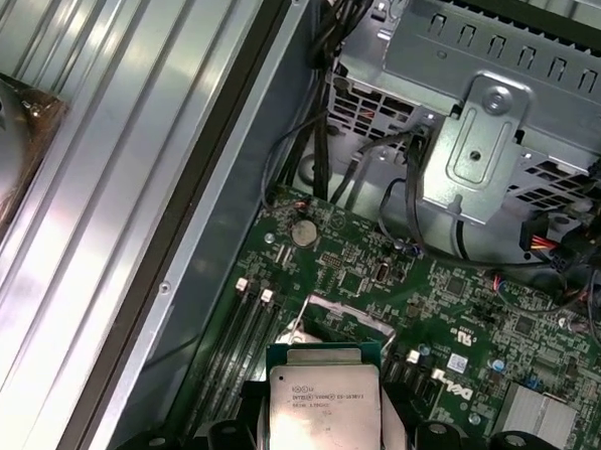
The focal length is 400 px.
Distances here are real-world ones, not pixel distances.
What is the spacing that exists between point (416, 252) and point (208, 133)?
0.19 meters

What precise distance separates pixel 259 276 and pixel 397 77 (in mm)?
173

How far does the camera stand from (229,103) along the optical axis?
0.561 ft

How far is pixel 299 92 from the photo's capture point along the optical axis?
0.958ft

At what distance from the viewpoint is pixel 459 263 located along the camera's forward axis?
0.986 ft

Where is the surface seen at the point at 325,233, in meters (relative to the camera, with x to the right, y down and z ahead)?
(0.020, 0.006, 0.314)

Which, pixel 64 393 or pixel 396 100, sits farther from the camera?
pixel 64 393

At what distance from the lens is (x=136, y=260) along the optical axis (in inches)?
13.49

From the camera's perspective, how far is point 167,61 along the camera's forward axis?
1.179ft

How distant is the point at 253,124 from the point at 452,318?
221mm

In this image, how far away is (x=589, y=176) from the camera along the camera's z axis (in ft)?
0.77

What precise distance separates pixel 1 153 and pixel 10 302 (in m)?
0.13

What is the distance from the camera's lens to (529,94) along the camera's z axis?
23.8 centimetres

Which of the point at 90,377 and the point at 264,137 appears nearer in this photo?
the point at 90,377

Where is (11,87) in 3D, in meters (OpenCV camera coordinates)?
(-0.260, -0.124, 0.350)

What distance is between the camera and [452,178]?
9.18 inches

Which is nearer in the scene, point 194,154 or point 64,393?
point 194,154

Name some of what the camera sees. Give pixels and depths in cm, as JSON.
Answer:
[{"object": "cpu", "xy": [323, 413], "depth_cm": 14.2}]
